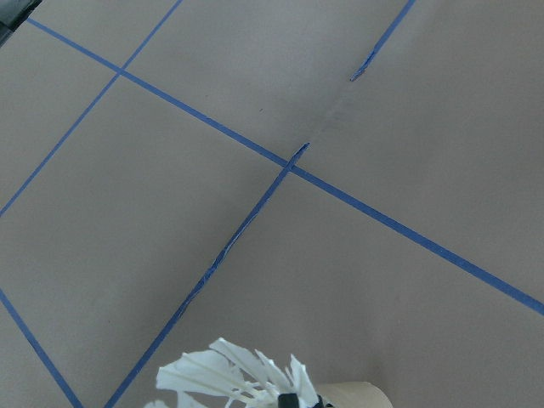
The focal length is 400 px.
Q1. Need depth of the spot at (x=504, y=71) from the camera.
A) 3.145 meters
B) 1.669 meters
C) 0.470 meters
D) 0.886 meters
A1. C

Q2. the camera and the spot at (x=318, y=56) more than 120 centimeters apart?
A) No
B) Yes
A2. A

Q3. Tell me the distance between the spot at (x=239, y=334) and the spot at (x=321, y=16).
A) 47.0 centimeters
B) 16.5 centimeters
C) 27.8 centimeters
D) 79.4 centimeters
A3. A

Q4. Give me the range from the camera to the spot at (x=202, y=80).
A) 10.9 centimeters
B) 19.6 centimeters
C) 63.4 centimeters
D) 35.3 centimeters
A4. C

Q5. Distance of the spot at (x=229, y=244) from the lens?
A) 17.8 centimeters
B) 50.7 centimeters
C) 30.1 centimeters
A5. B

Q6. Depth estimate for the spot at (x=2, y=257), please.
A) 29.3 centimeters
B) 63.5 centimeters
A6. B

